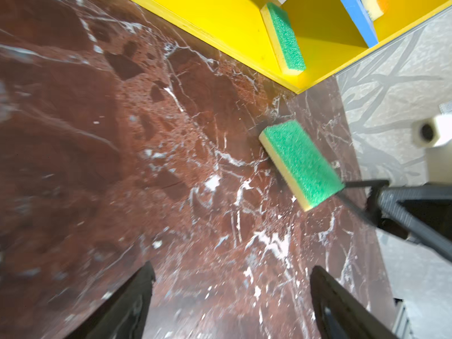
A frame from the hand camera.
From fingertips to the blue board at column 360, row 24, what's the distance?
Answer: About 13.1in straight-line.
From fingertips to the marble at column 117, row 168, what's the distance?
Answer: About 4.5in straight-line.
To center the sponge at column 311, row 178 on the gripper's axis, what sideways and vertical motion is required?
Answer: It's 4.2in right and 1.4in down in the gripper's frame.
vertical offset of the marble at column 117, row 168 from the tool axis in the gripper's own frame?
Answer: The gripper's vertical error to the marble at column 117, row 168, expressed in its own frame, is 0.8in up.
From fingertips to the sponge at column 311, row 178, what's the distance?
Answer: About 7.5in straight-line.
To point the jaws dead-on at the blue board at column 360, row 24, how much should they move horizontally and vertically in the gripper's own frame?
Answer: Go 6.9in right and 5.3in up.
